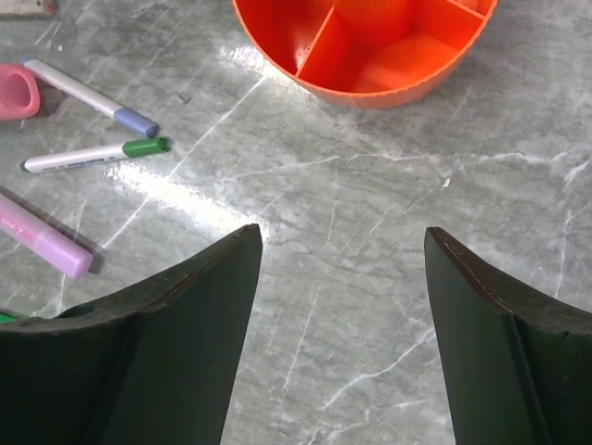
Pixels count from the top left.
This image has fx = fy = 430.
[request] Determine how far the end effector tips are from the purple cap @ (54, 246). Use centimeters. A rough figure will do. Number only.
[reply] 30
[request] sideways offset the white pen @ (121, 114) vs gripper
Use centimeters. A rough figure will do. Number only. Count left as positive.
[reply] +18
[request] Work out how far left or right the pink highlighter @ (20, 225) is from the claw. Use centimeters. A rough figure will do. Number only. Positive means left.
[reply] +26
[request] Ignoring left-right and up-down, how far ahead of the fingers along the approach axis is the white pen @ (121, 114), in centimeters? A rough figure will do. Number only.
[reply] 17
[request] What's the forward offset of the pink highlighter @ (20, 225) from the fingertips along the tool axis, in centimeters? A rough figure will do. Number only.
[reply] 11
